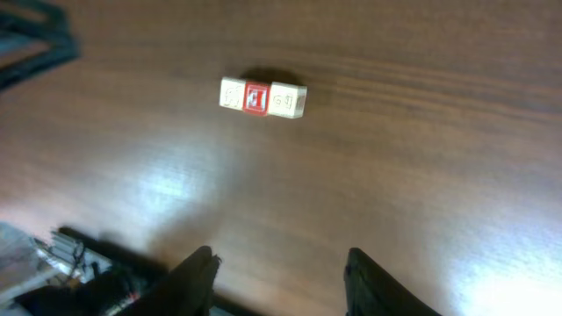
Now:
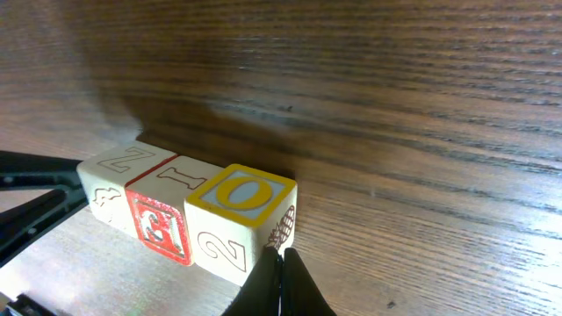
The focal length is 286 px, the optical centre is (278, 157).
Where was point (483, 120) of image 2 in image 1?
[362, 66]
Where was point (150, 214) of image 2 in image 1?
[253, 93]
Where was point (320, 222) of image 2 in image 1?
[313, 108]
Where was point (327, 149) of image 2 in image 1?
[319, 77]
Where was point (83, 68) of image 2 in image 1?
[222, 47]
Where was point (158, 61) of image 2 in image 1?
[261, 46]
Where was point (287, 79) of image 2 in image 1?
[309, 54]
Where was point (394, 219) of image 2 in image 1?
[339, 102]
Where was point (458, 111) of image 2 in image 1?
[356, 64]
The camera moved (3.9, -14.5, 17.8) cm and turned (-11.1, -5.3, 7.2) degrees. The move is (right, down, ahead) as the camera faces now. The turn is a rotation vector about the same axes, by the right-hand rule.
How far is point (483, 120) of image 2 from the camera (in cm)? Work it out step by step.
In image 1: (362, 66)
Lens distortion: small
Without the rotation = (362, 66) rotated by (11.1, 5.3, -7.2) degrees = (383, -17)
Disparity in y = -17 - 120 = -137 px
Pixels from centre = -17 - 157 = -174 px
Depth = (focal length * move down - pixels from centre * move ahead) / disparity = (286 * (-14.5) - (-174) * 17.8) / (-137) = (-4147 - (-3097.2)) / (-137) = -1049.8 / (-137) = 7.7 cm
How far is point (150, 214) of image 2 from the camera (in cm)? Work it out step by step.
In image 1: (253, 93)
Lens distortion: small
Without the rotation = (253, 93) rotated by (11.1, 5.3, -7.2) degrees = (267, 34)
Disparity in y = 34 - 214 = -180 px
Pixels from centre = 34 - 157 = -123 px
Depth = (focal length * move down - pixels from centre * move ahead) / disparity = (286 * (-14.5) - (-123) * 17.8) / (-180) = (-4147 - (-2189.4)) / (-180) = -1957.6 / (-180) = 10.9 cm
